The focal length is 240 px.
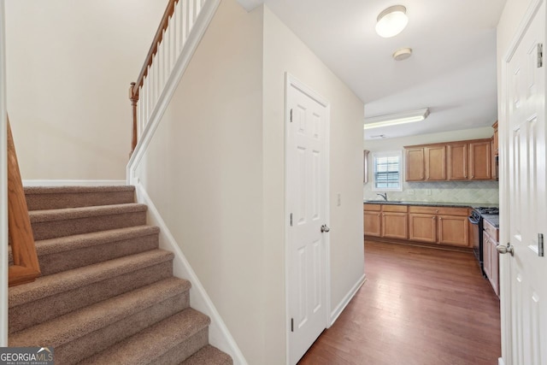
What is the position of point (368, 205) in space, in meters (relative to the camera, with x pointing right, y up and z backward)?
(2.23, -0.54, -5.50)

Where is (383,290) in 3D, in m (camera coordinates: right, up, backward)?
(1.42, -1.39, -3.04)

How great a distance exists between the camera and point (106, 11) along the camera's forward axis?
10.5ft

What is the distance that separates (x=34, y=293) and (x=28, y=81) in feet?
8.61

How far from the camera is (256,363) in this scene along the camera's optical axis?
59.5 inches

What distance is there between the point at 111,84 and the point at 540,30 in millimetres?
4118

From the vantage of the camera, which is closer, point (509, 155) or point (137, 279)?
point (509, 155)

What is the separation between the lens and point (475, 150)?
184 inches

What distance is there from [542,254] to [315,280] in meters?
1.43

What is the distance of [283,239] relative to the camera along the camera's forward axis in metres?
1.65

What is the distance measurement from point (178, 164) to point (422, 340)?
103 inches

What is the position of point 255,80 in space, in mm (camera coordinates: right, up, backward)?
(-117, 645, -1492)

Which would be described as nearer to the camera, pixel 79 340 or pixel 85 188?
pixel 79 340

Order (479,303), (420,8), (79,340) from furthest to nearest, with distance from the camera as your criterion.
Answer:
(479,303) → (420,8) → (79,340)

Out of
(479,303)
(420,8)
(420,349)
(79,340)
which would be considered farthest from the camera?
(479,303)

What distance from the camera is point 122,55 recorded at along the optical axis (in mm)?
3332

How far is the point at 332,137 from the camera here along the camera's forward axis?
93.7 inches

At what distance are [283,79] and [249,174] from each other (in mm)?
721

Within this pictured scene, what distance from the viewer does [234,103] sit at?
1597 mm

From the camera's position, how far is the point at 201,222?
5.95ft

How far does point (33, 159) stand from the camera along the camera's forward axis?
2695 mm

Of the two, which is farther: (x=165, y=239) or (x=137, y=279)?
(x=165, y=239)

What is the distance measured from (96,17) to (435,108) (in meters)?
5.00
